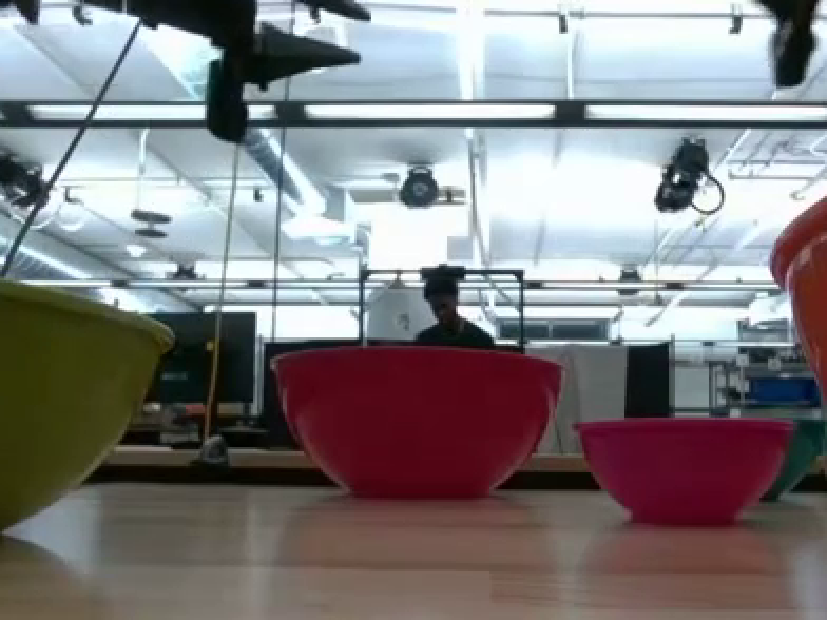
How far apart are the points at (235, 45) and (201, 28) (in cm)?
2.8
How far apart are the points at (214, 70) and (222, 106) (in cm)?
3.3
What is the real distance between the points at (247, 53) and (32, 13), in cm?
12.6
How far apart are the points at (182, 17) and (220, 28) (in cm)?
2.3
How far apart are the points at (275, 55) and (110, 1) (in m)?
0.10
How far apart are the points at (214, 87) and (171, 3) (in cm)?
6.0
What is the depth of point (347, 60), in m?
0.52
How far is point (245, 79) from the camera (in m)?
0.49
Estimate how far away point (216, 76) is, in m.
0.50
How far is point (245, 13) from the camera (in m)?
0.47
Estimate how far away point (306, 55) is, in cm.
49.8
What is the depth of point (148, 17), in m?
0.44
